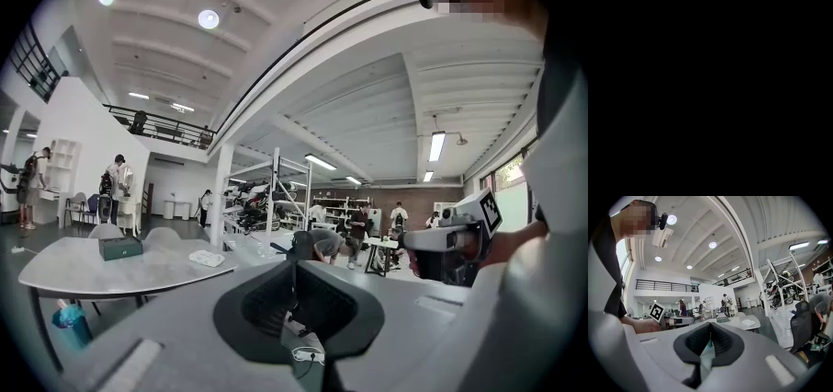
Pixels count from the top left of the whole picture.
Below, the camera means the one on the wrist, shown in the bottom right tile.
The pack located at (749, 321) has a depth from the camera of 0.71 m.
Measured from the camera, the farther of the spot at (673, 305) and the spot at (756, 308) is the spot at (673, 305).
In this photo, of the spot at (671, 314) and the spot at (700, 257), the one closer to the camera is the spot at (671, 314).
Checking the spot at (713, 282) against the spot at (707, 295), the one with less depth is the spot at (707, 295).
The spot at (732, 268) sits 8.19 m from the camera.
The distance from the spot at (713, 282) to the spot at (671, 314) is 9.29 m.
